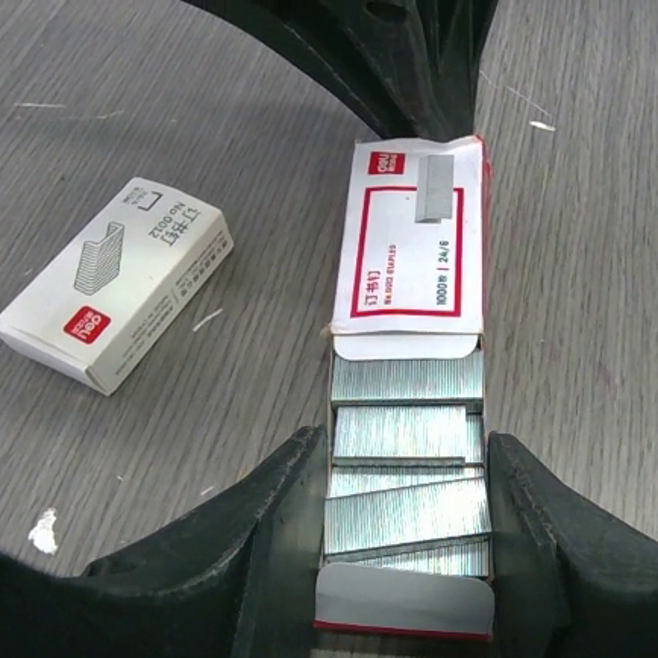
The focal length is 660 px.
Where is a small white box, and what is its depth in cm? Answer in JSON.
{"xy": [88, 317], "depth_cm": 15.8}
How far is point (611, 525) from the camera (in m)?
0.09
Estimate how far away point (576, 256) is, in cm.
18.8
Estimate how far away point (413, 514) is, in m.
0.14
